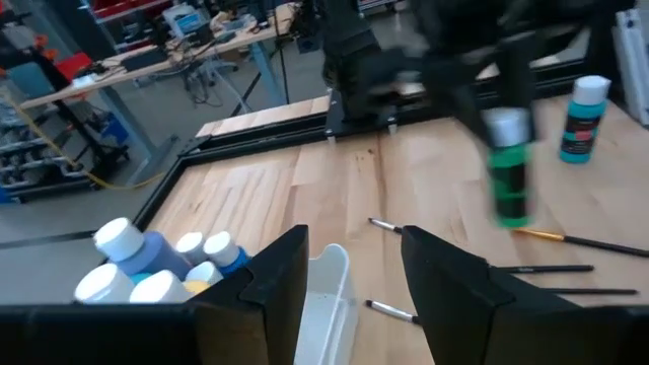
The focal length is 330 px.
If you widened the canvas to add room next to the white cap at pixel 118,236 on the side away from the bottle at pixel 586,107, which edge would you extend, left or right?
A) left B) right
A
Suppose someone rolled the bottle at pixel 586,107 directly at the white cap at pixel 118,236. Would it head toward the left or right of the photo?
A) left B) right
A
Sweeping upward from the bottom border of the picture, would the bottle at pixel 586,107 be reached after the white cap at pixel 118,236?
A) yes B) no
A
